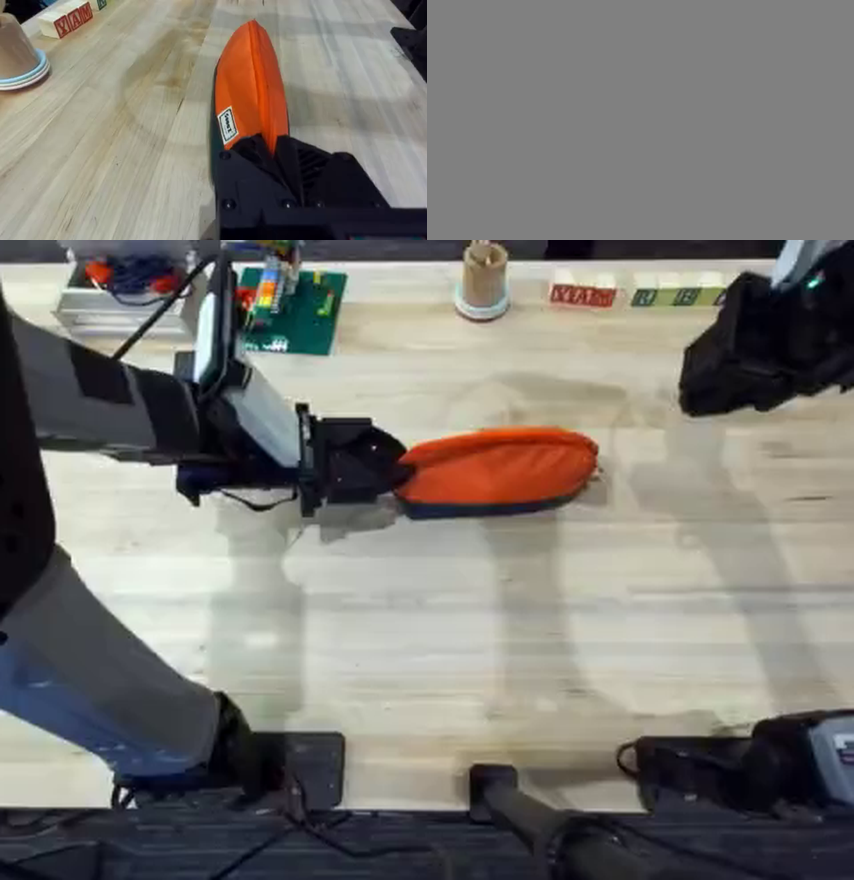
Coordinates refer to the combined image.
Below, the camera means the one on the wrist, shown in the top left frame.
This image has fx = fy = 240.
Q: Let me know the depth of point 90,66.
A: approx. 14.1 inches
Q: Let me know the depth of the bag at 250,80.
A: approx. 8.8 inches
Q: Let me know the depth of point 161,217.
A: approx. 8.6 inches
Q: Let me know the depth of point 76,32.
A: approx. 16.5 inches
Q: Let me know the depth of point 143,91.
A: approx. 13.0 inches
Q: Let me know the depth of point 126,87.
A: approx. 13.1 inches
